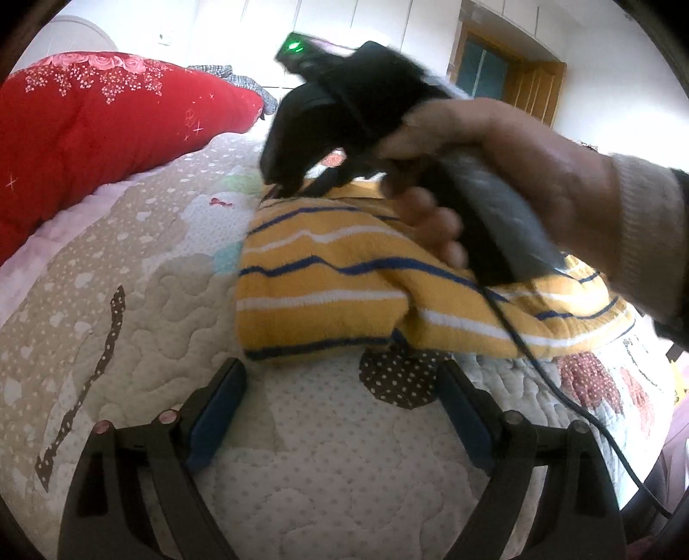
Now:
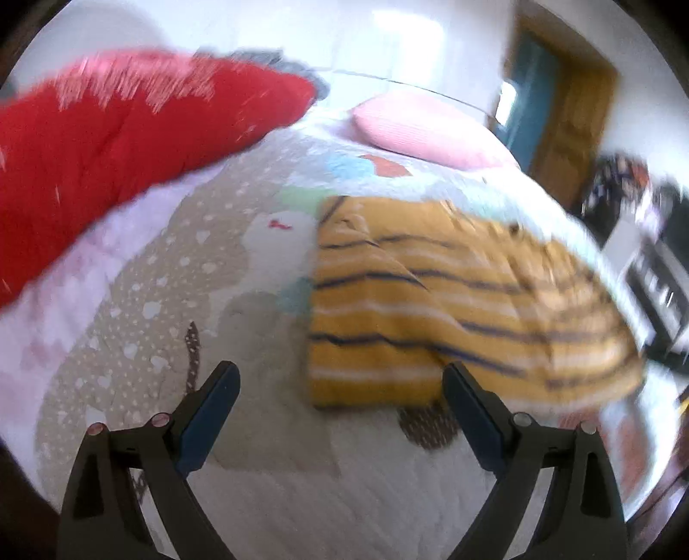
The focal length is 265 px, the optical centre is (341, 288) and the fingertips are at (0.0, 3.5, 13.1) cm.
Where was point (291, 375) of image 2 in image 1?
[223, 335]
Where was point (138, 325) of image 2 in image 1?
[68, 295]
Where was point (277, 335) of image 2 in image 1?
[209, 294]
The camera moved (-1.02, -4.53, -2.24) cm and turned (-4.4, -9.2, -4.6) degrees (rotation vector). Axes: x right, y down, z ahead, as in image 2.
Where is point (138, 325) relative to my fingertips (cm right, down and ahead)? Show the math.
Same point in image 1: (68, 295)
Lens distortion: too large to triangulate
Estimated depth ≈ 15.1 cm
Right of the camera ≈ -14.9 cm
Down from the camera ≈ 2.8 cm
From the fingertips = (right, down, depth) − fingertips = (-14.9, 2.8, 15.1) − (0.0, 3.5, 13.1) = (-14.9, -0.7, 2.0) cm
Would the fingertips close on that exact spot? no
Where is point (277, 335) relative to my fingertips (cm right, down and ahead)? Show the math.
Same point in image 1: (209, 294)
Lens distortion: small
Without the rotation = (209, 294) rotated by (4.4, 9.2, 4.6) degrees = (259, 266)
Shift in y = 266 − 335 = -69 px
Pixels from centre = 266 − 288 = -22 px
Depth = (focal length × move down − pixels from centre × move ahead) / shift = (265 × (-4.53) − (-22) × (-2.24)) / (-69) = (-1200.45 − 49.28) / (-69) = -1249.73 / (-69) = 18.1 cm
Right of the camera ≈ -4.5 cm
Down from the camera ≈ 3.3 cm
From the fingertips = (right, down, depth) − fingertips = (-4.5, 3.3, 18.1) − (0.0, 3.5, 13.1) = (-4.5, -0.2, 5.0) cm
Would the fingertips close on that exact spot? no
